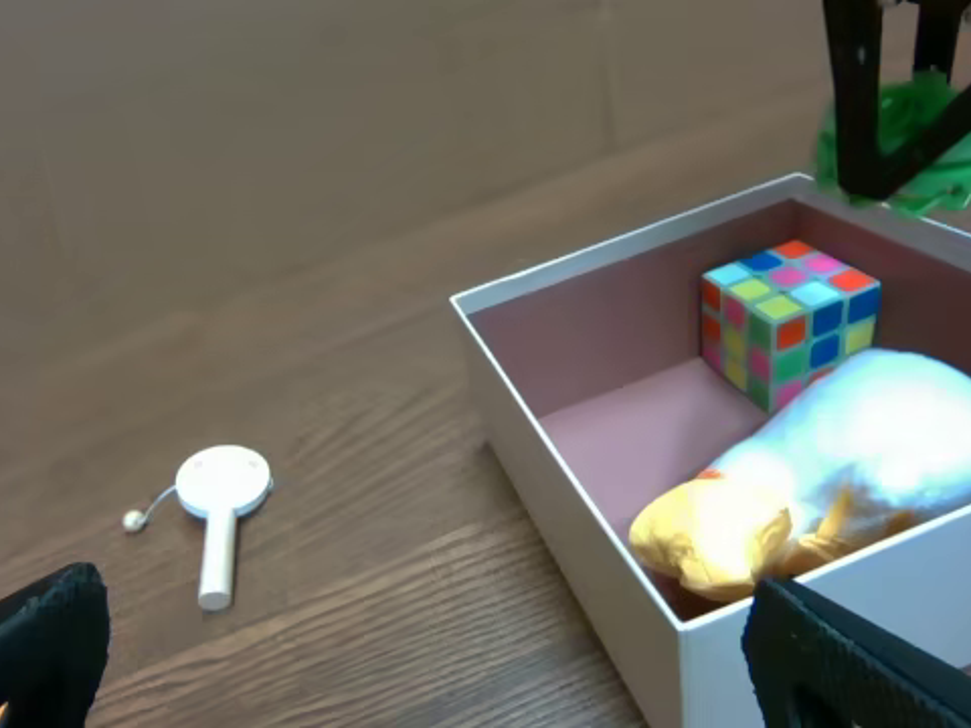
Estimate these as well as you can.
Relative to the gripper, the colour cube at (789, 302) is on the right.
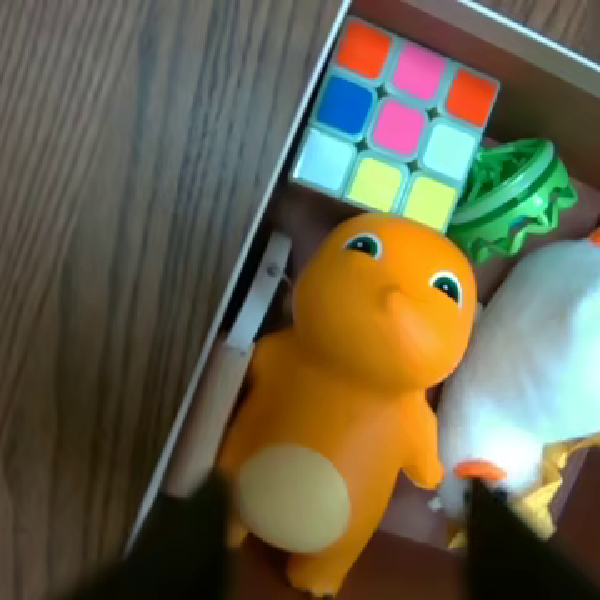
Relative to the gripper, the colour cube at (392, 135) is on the right.
